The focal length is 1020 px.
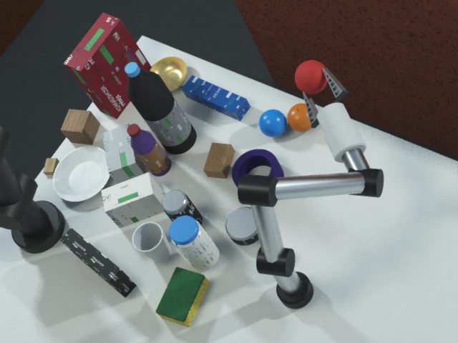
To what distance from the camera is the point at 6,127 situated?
12.059ft

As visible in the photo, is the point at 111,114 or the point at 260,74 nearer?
the point at 111,114

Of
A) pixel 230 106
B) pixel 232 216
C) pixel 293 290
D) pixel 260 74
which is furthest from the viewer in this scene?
pixel 260 74

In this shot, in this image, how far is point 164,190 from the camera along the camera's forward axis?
245.2 centimetres

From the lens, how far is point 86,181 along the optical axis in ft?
8.312

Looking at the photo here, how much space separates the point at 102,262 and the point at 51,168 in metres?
0.389

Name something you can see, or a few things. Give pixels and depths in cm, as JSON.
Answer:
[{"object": "sponge", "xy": [182, 296], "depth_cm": 224.7}, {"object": "bottle", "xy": [159, 109], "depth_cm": 233.3}]

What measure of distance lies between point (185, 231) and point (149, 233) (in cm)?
17.3

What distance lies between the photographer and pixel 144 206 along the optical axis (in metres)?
2.384

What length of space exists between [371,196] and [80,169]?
2.692 feet

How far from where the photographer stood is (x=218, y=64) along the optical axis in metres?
3.511

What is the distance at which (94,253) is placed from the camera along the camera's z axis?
2.311 meters

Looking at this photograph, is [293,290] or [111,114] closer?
[293,290]

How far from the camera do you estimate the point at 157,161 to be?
242.3cm

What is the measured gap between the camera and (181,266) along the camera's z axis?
7.651 ft

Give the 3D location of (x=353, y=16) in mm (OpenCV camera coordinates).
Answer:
(326, -409, 2680)

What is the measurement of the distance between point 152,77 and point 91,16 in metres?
1.603

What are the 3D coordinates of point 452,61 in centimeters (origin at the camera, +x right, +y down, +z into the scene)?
(56.6, -28.0, 257.9)
